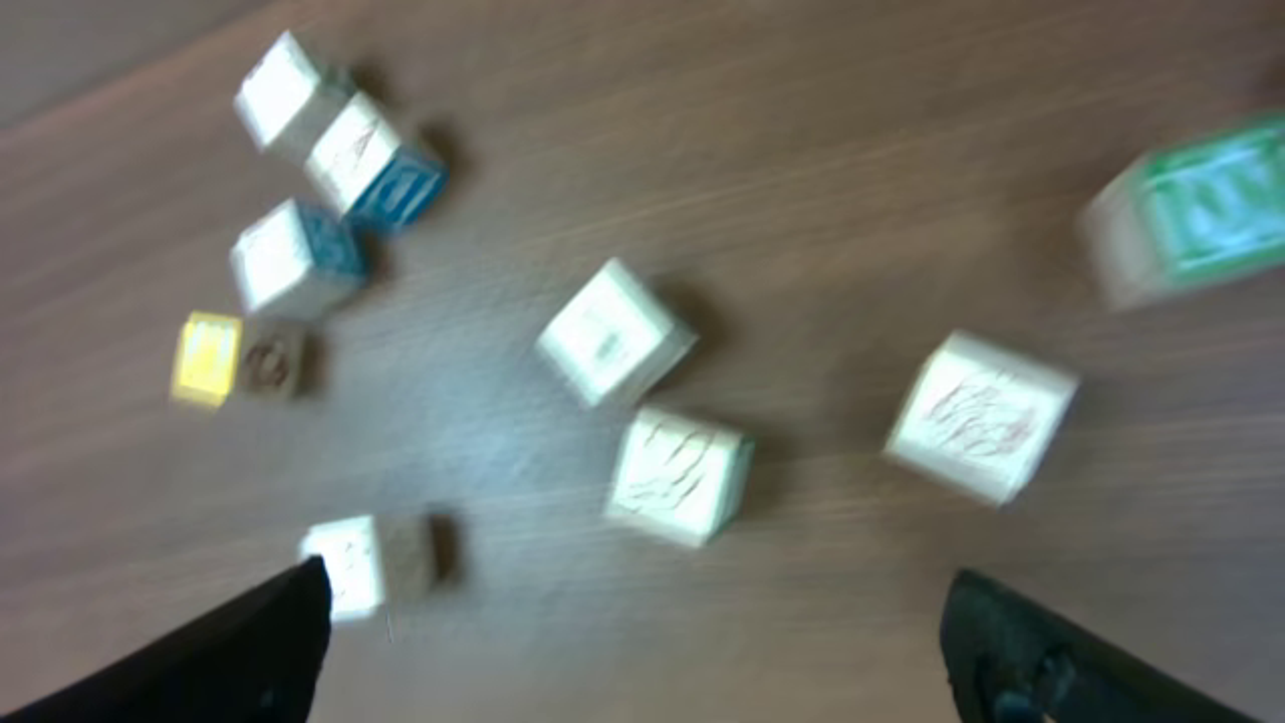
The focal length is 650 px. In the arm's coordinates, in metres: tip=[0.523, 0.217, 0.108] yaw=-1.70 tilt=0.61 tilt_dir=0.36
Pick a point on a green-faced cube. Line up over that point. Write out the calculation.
Green-faced cube: pixel (1185, 221)
Where the gripper would land: (754, 508)
Error right in the picture ≈ 0.106 m
Error up in the picture ≈ 0.072 m
Picture right, in the arm's axes = (cos(yaw), sin(yaw)) = (cos(-1.70), sin(-1.70)) = (-0.129, -0.992)
Picture up, in the arm's axes = (-sin(yaw), cos(yaw)) = (0.992, -0.129)
Move = error right * picture right + error up * picture up = 0.106 * (-0.129, -0.992) + 0.072 * (0.992, -0.129) = (0.058, -0.114) m
Goal = tip + move = (0.523, 0.217) + (0.058, -0.114) = (0.581, 0.103) m
Distance to move = sqrt(0.058^2 + (-0.114)^2) = 0.128 m
Already lined up (within 0.02 m)? 0.128 >= 0.02, so no
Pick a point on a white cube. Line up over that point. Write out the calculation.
White cube: pixel (988, 400)
Where the gripper would land: (754, 508)
Error right in the picture ≈ 0.062 m
Error up in the picture ≈ 0.031 m
Picture right, in the arm's axes = (cos(yaw), sin(yaw)) = (cos(-1.70), sin(-1.70)) = (-0.129, -0.992)
Picture up, in the arm's axes = (-sin(yaw), cos(yaw)) = (0.992, -0.129)
Move = error right * picture right + error up * picture up = 0.062 * (-0.129, -0.992) + 0.031 * (0.992, -0.129) = (0.023, -0.066) m
Goal = tip + move = (0.523, 0.217) + (0.023, -0.066) = (0.546, 0.151) m
Distance to move = sqrt(0.023^2 + (-0.066)^2) = 0.070 m
Already lined up (within 0.02 m)? 0.070 >= 0.02, so no
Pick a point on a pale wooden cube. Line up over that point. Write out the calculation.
Pale wooden cube: pixel (296, 252)
Where the gripper would land: (754, 508)
Error right in the picture ≈ -0.163 m
Error up in the picture ≈ 0.089 m
Picture right, in the arm's axes = (cos(yaw), sin(yaw)) = (cos(-1.70), sin(-1.70)) = (-0.129, -0.992)
Picture up, in the arm's axes = (-sin(yaw), cos(yaw)) = (0.992, -0.129)
Move = error right * picture right + error up * picture up = -0.163 * (-0.129, -0.992) + 0.089 * (0.992, -0.129) = (0.109, 0.150) m
Goal = tip + move = (0.523, 0.217) + (0.109, 0.150) = (0.632, 0.367) m
Distance to move = sqrt(0.109^2 + 0.150^2) = 0.185 m
Already lined up (within 0.02 m)? 0.185 >= 0.02, so no
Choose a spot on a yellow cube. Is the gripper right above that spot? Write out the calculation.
Yellow cube: pixel (211, 332)
Where the gripper would land: (754, 508)
Error right in the picture ≈ -0.202 m
Error up in the picture ≈ 0.060 m
Picture right, in the arm's axes = (cos(yaw), sin(yaw)) = (cos(-1.70), sin(-1.70)) = (-0.129, -0.992)
Picture up, in the arm's axes = (-sin(yaw), cos(yaw)) = (0.992, -0.129)
Move = error right * picture right + error up * picture up = -0.202 * (-0.129, -0.992) + 0.060 * (0.992, -0.129) = (0.086, 0.193) m
Goal = tip + move = (0.523, 0.217) + (0.086, 0.193) = (0.609, 0.410) m
Distance to move = sqrt(0.086^2 + 0.193^2) = 0.211 m
Lined up (within 0.02 m)? 0.211 >= 0.02, so no
